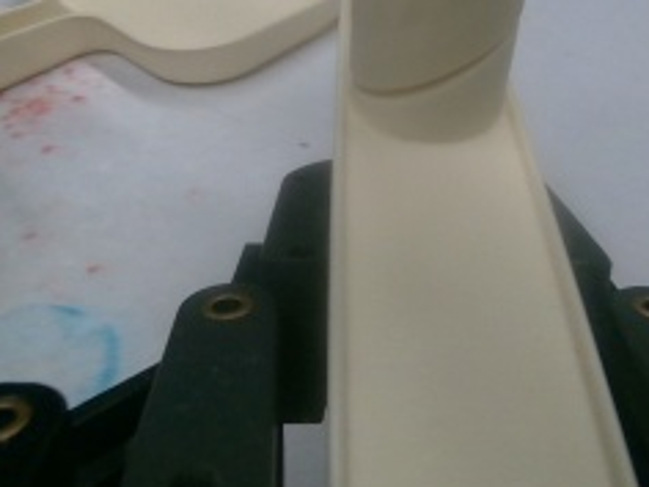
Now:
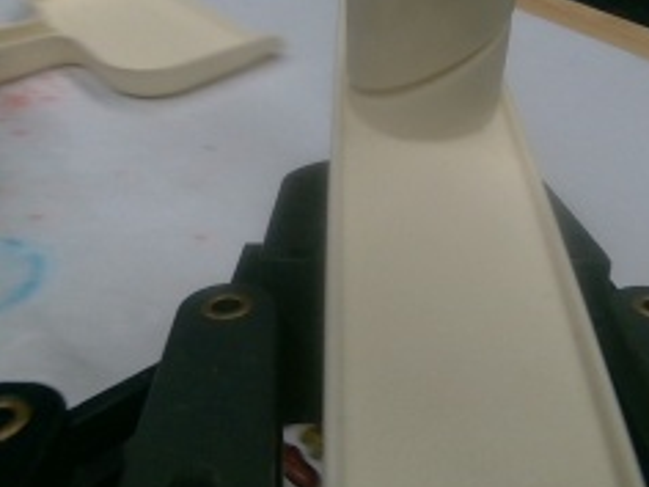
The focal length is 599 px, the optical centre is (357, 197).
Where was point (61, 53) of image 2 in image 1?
[84, 38]
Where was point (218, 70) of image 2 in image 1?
[288, 41]
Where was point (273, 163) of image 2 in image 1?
hidden
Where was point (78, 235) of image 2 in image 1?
[158, 289]
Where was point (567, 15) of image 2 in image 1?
out of view
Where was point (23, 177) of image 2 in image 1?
[66, 211]
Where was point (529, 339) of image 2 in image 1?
moved
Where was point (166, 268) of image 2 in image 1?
hidden
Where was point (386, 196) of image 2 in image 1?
moved
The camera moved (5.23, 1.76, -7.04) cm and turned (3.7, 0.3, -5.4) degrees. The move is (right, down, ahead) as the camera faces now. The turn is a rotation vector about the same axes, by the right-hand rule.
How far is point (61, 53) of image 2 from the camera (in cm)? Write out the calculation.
Match in image 1: (84, 38)
Lens distortion: small
Without the rotation = (84, 38) rotated by (-3.7, -0.3, 5.4) degrees = (99, 54)
Shift in x = 99 - 61 = 38 px
Pixels from centre = 99 - 357 = -258 px
Depth = (focal length * move right - pixels from centre * move ahead) / shift = (599 * 5.23 - (-258) * (-7.04)) / 38 = (3132.77 - 1816.32) / 38 = 1316.45 / 38 = 34.6 cm
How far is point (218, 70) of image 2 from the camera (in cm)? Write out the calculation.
Match in image 1: (288, 41)
Lens distortion: small
Without the rotation = (288, 41) rotated by (-3.7, -0.3, 5.4) degrees = (299, 76)
Shift in x = 299 - 218 = 81 px
Pixels from centre = 299 - 357 = -58 px
Depth = (focal length * move right - pixels from centre * move ahead) / shift = (599 * 5.23 - (-58) * (-7.04)) / 81 = (3132.77 - 408.32) / 81 = 2724.45 / 81 = 33.6 cm
